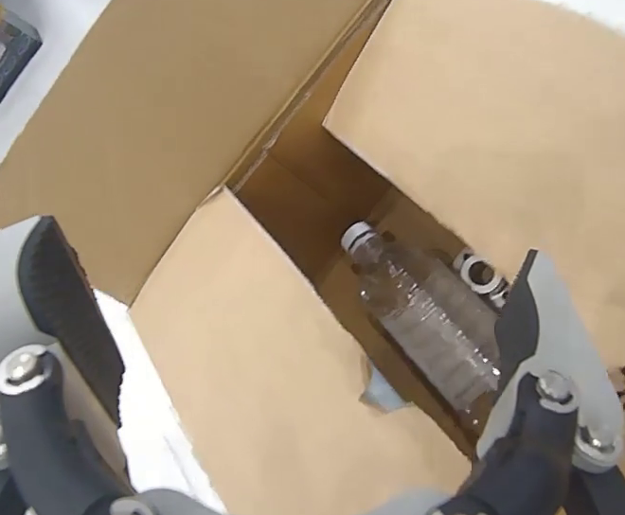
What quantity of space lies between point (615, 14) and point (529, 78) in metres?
0.21

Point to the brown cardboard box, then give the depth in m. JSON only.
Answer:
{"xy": [559, 106], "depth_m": 0.222}

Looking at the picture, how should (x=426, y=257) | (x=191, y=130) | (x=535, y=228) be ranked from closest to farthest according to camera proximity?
(x=535, y=228), (x=191, y=130), (x=426, y=257)

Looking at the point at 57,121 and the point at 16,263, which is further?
the point at 57,121

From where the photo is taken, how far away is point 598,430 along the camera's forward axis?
84 millimetres

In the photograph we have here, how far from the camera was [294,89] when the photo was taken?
0.30 meters

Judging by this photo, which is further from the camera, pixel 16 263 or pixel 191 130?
pixel 191 130

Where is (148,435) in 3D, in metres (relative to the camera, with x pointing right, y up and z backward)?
(-0.178, -0.193, -0.490)

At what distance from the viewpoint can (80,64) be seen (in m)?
0.26

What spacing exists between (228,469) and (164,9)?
26.8 cm

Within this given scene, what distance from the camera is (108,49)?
25.9cm

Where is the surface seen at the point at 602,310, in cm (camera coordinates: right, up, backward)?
(12.7, -2.3, -20.1)

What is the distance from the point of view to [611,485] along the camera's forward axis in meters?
0.08

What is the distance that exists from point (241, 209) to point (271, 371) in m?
0.10

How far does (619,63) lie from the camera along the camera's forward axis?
0.21 metres

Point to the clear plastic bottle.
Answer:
[427, 321]

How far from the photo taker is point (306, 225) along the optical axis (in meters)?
0.38

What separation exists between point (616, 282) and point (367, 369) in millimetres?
116

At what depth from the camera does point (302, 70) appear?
0.29 metres
